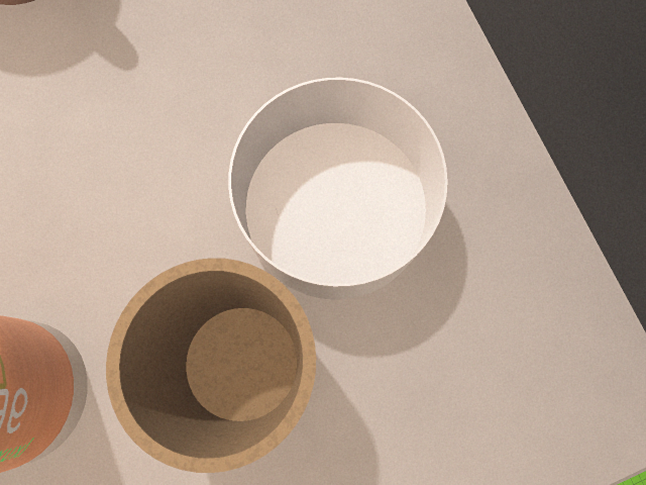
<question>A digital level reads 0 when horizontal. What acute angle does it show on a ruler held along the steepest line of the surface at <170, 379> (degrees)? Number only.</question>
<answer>85</answer>
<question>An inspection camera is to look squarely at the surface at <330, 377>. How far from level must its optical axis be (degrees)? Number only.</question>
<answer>90</answer>
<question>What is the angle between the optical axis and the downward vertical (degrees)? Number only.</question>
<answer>13</answer>
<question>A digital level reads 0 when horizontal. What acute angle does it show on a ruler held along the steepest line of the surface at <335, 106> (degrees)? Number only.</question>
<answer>89</answer>
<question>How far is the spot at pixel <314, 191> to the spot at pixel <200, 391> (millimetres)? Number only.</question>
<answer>107</answer>
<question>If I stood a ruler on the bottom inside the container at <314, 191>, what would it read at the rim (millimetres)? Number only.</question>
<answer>43</answer>
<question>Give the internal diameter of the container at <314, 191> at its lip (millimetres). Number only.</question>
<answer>88</answer>
